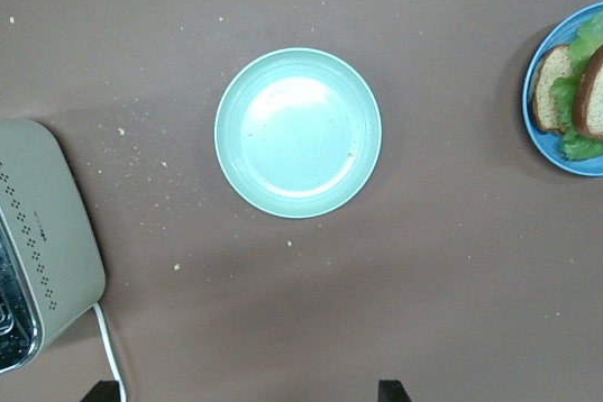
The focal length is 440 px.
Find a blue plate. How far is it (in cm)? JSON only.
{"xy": [299, 127], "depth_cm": 53.2}
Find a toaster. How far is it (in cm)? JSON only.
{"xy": [9, 265], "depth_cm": 38.8}
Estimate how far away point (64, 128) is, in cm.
53.7
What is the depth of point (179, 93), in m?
0.529
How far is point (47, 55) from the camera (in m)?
0.520
